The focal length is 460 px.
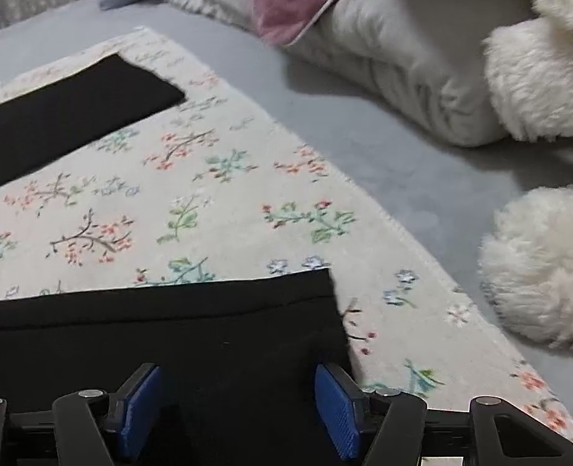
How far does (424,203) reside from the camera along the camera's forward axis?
0.808ft

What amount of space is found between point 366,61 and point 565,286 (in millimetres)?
254

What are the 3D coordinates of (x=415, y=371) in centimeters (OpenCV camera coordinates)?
(5.0, 5.2, 16.8)

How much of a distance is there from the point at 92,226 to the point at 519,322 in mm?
231

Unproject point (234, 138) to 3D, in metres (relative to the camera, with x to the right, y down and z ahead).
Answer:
(-0.036, -0.067, 0.321)

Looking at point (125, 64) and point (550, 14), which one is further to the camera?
point (125, 64)

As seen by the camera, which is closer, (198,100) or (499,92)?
(499,92)

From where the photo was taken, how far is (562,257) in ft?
0.537

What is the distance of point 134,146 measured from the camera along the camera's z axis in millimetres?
332

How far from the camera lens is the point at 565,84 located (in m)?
0.191

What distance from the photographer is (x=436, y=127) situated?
0.300 meters

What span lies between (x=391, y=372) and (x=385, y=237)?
7.6cm

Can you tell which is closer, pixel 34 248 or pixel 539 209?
pixel 539 209

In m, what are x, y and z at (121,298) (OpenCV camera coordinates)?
(-0.077, 0.030, 0.205)

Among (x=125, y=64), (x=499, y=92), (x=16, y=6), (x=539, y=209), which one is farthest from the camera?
(x=16, y=6)

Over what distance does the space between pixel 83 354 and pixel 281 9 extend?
293 mm

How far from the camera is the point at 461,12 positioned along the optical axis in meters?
0.250

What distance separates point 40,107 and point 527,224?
0.462 m

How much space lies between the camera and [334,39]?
349 millimetres

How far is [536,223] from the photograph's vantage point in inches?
6.84

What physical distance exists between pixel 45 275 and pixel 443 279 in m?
0.204

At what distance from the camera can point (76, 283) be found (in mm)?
220

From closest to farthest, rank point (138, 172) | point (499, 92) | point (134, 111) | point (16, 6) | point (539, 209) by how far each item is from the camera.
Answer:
1. point (539, 209)
2. point (499, 92)
3. point (138, 172)
4. point (134, 111)
5. point (16, 6)
